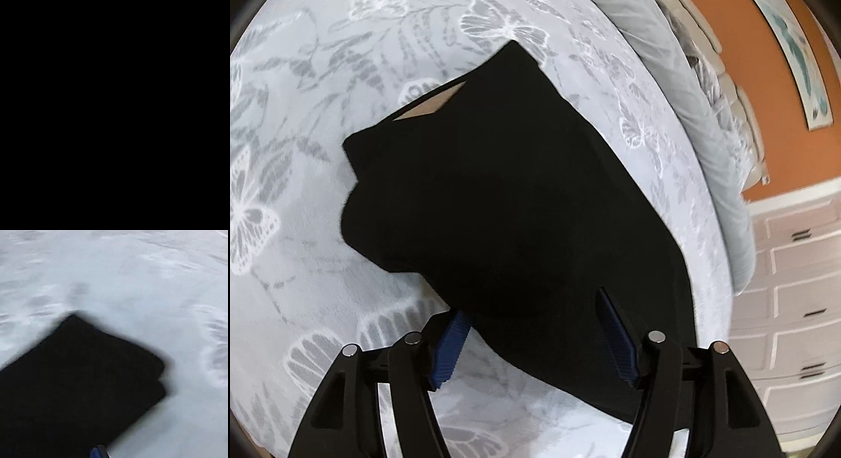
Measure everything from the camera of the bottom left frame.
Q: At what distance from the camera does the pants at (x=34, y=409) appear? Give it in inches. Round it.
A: ~8 inches
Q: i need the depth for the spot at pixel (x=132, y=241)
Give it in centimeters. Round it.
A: ~38 centimeters
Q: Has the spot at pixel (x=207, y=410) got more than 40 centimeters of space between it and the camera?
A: no
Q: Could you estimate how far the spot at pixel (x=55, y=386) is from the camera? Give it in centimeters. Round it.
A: ~21 centimeters
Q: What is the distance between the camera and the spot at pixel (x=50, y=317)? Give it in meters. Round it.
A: ~0.29 meters
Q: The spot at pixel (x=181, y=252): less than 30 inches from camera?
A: yes
